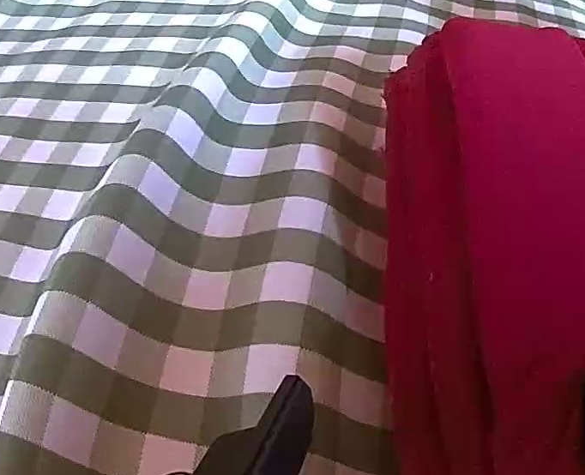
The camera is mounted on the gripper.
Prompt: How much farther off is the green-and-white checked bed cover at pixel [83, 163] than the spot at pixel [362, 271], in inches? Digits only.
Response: 1.5

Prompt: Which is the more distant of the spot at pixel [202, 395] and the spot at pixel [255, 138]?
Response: spot at pixel [255, 138]

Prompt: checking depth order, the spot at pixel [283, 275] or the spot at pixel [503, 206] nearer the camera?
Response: spot at pixel [503, 206]

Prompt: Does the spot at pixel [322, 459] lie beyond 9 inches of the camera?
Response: no

